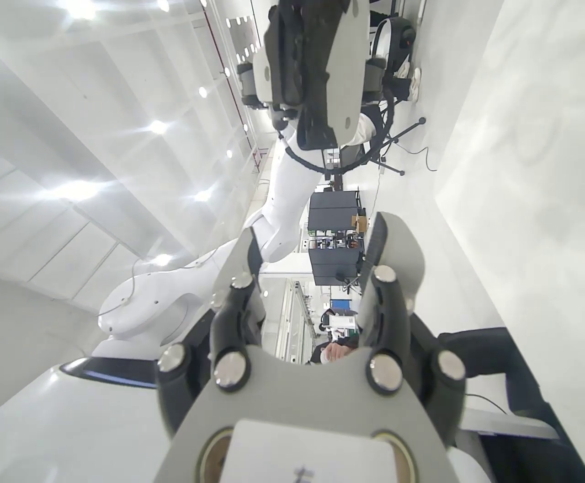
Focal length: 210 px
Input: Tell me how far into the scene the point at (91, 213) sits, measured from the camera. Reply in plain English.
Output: 324 centimeters from the camera.
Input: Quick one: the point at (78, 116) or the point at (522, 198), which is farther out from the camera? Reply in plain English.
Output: Farther: the point at (78, 116)
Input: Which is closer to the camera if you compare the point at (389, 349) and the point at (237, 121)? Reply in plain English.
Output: The point at (389, 349), it seems.
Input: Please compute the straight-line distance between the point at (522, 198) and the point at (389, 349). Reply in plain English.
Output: approx 24 centimeters
